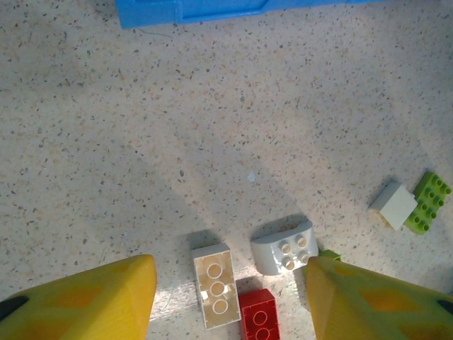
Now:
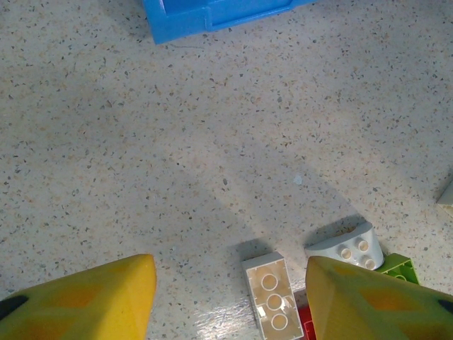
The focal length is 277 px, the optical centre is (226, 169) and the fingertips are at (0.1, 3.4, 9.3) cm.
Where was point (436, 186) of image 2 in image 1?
[370, 193]
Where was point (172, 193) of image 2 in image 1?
[128, 180]
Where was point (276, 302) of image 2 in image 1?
[219, 289]
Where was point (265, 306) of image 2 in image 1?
[208, 292]
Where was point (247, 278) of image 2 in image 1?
[194, 266]
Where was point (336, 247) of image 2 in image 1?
[278, 242]
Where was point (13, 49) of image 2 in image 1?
out of view
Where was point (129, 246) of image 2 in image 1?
[79, 229]
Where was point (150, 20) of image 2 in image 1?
[117, 3]
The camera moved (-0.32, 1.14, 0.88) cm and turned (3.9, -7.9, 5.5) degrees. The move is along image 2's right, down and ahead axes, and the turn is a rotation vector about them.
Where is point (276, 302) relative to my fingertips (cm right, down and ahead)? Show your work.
In image 1: (219, 289)
Lens distortion: small, but there's too little parallax to triangulate reliably
Estimated depth ≈ 21.2 cm
Right of the camera = (x − centre x) × depth ÷ focal length = (276 − 226) × 21.2 ÷ 277 = 3.8 cm
Down from the camera = (y − centre y) × depth ÷ focal length = (302 − 169) × 21.2 ÷ 277 = 10.2 cm
From the fingertips = (right, down, depth) − fingertips = (3.8, 10.2, 21.2) − (0.1, 3.4, 9.3) = (3.7, 6.8, 11.9) cm
Between the fingers? no
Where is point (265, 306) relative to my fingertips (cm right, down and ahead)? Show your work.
In image 1: (208, 292)
Lens distortion: small
Corrected for the turn = (208, 292) rotated by (-3.9, 7.9, -5.5) degrees = (260, 315)
Disparity in y = 315 − 306 = 9 px, too small to triangulate
Estimated depth ≈ 21.1 cm
Right of the camera = (x − centre x) × depth ÷ focal length = (265 − 226) × 21.1 ÷ 277 = 3.0 cm
Down from the camera = (y − centre y) × depth ÷ focal length = (306 − 169) × 21.1 ÷ 277 = 10.4 cm
From the fingertips = (right, down, depth) − fingertips = (3.0, 10.4, 21.1) − (0.1, 3.4, 9.3) = (2.9, 7.0, 11.8) cm
Between the fingers? no
